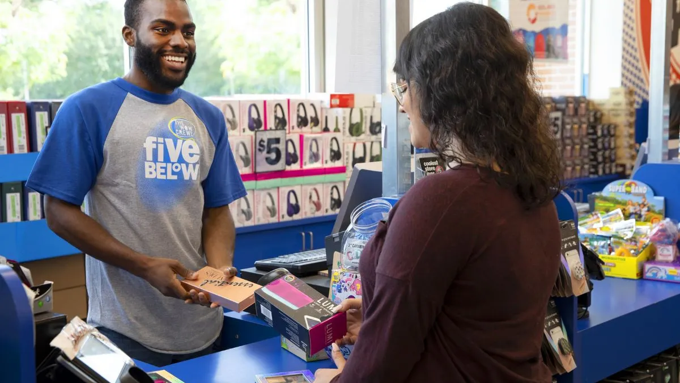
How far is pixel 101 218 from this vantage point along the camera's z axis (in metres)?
2.23

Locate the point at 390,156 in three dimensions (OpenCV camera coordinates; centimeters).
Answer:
(17, -11, 239)

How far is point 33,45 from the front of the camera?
471 centimetres

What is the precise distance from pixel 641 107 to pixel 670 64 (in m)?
4.93

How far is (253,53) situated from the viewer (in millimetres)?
6047

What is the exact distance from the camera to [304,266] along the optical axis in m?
2.54

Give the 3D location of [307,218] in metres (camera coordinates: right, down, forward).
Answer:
(-0.24, 0.20, 5.41)

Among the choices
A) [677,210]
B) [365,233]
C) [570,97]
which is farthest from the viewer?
[570,97]

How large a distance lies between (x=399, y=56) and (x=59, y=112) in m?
1.20

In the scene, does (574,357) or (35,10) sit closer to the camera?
(574,357)

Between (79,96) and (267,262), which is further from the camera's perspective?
(267,262)

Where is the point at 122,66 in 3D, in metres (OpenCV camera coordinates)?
(-1.56, -0.90, 5.16)

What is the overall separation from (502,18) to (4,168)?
3398 mm

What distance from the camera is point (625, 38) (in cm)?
855

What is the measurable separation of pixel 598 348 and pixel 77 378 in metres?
1.79

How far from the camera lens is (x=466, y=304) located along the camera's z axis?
1.32 metres

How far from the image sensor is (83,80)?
4977 mm

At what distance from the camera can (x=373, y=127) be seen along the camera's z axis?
5832 mm

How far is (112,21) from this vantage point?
16.7 feet

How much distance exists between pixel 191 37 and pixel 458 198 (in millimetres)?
1435

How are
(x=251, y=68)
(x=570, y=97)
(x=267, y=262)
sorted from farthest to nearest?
(x=570, y=97) > (x=251, y=68) > (x=267, y=262)

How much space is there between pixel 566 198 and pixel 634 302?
67 cm

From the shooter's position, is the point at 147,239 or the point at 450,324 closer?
the point at 450,324
